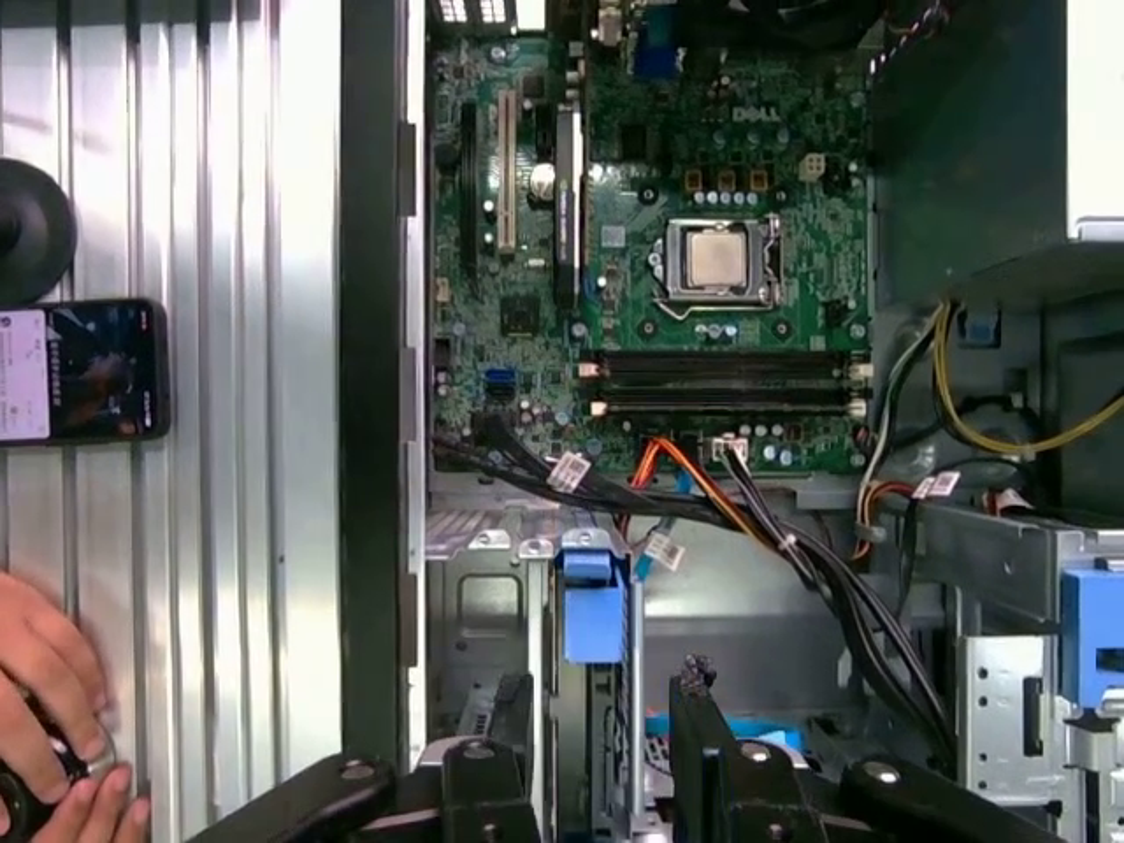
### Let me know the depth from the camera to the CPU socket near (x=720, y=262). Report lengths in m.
0.382 meters

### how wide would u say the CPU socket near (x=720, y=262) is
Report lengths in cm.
6.6 centimeters

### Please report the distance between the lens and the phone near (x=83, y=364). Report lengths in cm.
38.3 centimeters

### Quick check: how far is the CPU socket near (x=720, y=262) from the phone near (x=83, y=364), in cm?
35.8 centimeters

